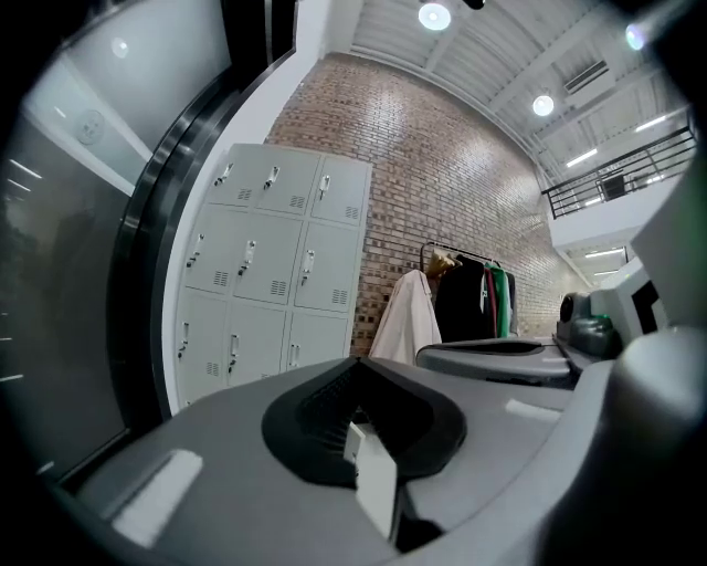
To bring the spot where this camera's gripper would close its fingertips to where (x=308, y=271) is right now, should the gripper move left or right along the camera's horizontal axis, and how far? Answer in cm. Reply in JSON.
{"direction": "left", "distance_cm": 22.0}

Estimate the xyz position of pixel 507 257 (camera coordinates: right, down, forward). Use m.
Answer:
(2.038, -0.318, 1.750)

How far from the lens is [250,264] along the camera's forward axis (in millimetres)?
694

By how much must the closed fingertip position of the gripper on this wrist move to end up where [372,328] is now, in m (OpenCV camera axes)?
(0.131, 0.314, 1.128)

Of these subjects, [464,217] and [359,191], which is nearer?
[359,191]

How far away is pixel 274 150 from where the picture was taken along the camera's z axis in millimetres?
760

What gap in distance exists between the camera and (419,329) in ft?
2.893

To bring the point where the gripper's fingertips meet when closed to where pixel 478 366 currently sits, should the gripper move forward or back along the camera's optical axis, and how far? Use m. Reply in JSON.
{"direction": "back", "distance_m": 0.038}

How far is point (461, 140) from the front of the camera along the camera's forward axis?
1830 millimetres

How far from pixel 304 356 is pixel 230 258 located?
1.892 ft

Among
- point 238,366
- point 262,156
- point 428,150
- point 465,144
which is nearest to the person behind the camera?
point 238,366

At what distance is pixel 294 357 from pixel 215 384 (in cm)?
43.7

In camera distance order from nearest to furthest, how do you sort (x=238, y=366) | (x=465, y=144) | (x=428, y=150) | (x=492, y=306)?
(x=238, y=366), (x=492, y=306), (x=428, y=150), (x=465, y=144)

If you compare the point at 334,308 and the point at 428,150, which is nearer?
the point at 334,308

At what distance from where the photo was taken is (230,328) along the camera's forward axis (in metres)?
0.645

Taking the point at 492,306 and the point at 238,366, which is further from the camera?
the point at 492,306

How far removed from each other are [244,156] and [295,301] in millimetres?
880

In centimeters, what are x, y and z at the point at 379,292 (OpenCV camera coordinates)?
(19.2, 8.9, 127.5)

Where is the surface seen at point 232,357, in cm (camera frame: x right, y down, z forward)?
(-56.7, 35.7, 63.3)

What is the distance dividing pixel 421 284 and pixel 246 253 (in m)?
1.018

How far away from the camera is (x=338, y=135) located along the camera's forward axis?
131.3 centimetres

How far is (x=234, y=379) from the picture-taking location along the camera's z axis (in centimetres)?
62.1

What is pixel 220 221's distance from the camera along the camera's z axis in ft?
2.192

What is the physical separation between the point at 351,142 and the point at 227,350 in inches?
74.91

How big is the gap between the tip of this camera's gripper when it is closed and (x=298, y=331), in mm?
687

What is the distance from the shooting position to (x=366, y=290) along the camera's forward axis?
1.252 m

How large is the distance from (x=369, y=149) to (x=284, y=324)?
5.526 ft
